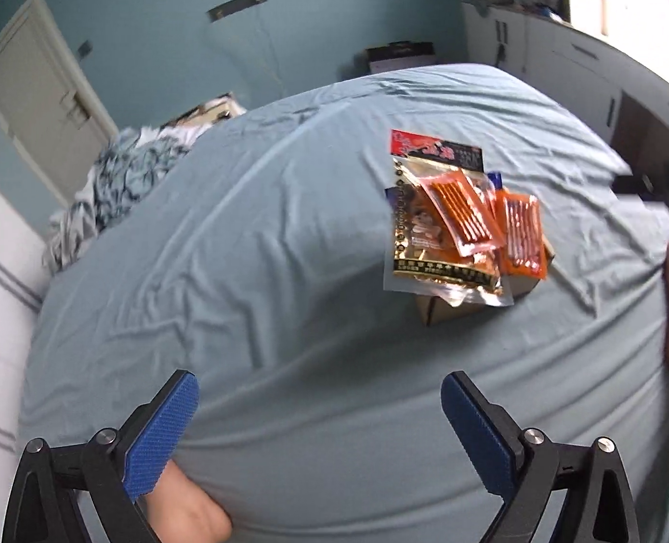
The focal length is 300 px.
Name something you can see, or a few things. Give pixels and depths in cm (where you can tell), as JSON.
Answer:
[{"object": "blue bed sheet", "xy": [305, 265], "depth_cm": 44.5}, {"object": "small cardboard box", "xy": [448, 310]}]

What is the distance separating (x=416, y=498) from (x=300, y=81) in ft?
6.342

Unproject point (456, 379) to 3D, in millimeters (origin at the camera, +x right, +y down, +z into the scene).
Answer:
(46, 39, 98)

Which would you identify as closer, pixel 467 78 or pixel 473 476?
pixel 473 476

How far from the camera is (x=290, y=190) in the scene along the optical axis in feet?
1.849

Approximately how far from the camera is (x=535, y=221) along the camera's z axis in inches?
11.90

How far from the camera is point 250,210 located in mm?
555

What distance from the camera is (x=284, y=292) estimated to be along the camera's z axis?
0.425 m

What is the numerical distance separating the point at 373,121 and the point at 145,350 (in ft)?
2.302

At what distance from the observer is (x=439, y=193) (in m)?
0.319

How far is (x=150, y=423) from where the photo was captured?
2.70 inches

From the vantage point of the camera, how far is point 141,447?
60 millimetres

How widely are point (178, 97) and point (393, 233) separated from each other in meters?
1.818

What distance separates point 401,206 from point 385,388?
0.211 meters

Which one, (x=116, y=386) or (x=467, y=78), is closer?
(x=116, y=386)

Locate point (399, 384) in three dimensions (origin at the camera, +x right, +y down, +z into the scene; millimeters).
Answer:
(76, 129, 318)

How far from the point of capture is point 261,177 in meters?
0.617

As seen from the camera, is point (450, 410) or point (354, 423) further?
point (354, 423)
